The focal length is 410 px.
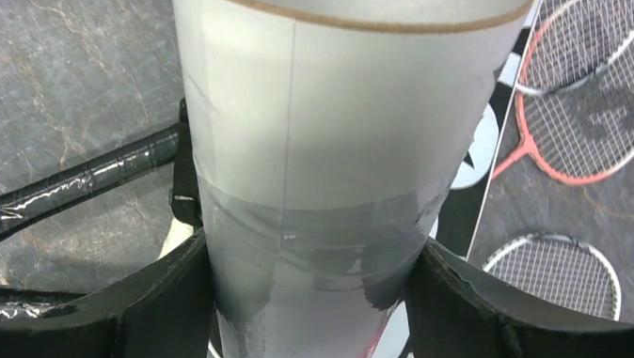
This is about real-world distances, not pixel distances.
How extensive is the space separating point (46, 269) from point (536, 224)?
47.7cm

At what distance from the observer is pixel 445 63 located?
73 mm

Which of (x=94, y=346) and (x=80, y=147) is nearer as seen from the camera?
(x=94, y=346)

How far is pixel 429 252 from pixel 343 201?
0.121 ft

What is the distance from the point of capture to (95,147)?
12.45 inches

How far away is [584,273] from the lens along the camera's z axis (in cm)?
47.3

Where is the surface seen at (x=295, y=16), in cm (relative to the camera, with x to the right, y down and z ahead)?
(-0.3, -2.7, 6.8)

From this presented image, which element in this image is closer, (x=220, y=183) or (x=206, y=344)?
(x=220, y=183)

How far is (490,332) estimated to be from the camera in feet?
0.231

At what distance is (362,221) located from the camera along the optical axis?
9.6 centimetres

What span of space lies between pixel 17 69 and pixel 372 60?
0.327 meters

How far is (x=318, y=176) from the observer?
0.087m

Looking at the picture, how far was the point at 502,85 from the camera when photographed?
368mm

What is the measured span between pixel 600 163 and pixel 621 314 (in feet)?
0.668

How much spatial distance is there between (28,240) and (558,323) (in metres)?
0.359

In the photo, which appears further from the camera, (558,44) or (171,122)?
(558,44)

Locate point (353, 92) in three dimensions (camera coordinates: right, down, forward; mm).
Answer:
(7, -16, 74)

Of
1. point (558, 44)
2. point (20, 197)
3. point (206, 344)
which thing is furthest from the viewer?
point (558, 44)

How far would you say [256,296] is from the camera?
0.112 metres

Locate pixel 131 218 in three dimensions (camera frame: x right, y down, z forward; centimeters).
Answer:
(-15.1, 3.2, 32.9)

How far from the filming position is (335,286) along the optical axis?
4.21 inches

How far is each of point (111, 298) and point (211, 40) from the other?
5.5 cm

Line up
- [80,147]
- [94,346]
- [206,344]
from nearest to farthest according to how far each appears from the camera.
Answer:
1. [94,346]
2. [206,344]
3. [80,147]
